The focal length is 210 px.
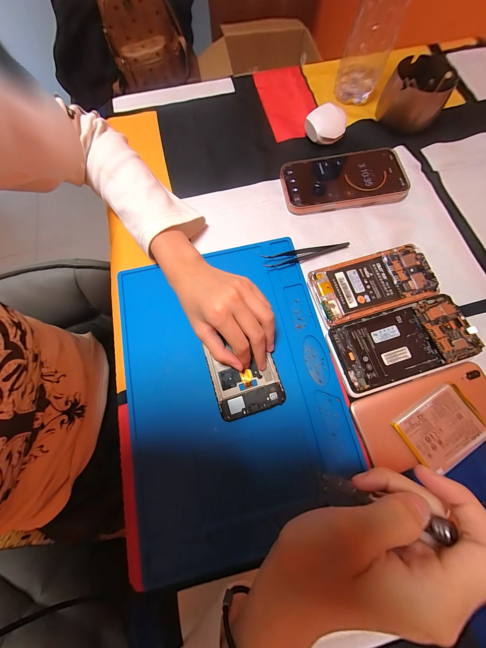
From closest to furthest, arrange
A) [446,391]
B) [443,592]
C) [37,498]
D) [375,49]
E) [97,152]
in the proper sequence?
[443,592] → [446,391] → [97,152] → [37,498] → [375,49]

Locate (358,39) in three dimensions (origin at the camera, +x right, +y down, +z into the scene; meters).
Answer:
(0.157, -0.386, 0.288)

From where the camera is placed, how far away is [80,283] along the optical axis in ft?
1.363

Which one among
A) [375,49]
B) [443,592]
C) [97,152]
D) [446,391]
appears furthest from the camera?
[375,49]

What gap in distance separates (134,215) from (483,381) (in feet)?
1.391

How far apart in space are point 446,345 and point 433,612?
0.713 ft

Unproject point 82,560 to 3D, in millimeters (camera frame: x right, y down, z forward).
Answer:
(-300, 443, 397)

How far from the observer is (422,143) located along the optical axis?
0.317 metres

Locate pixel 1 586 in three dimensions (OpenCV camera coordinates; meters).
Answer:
(-0.392, 0.426, 0.345)

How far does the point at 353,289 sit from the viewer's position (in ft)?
0.829

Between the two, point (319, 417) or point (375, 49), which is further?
point (375, 49)

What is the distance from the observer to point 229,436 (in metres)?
0.220

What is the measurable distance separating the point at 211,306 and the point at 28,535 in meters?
0.530

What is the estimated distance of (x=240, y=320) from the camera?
0.639 ft

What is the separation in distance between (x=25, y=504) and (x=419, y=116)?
75.7cm

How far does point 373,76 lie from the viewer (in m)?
0.334

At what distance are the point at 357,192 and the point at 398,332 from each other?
19.1cm

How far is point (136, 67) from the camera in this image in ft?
2.402

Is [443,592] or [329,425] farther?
[329,425]

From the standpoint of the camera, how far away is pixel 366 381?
8.80 inches

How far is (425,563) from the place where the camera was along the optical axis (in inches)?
3.99

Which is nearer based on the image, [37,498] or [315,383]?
[315,383]

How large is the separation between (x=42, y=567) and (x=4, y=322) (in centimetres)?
47.5
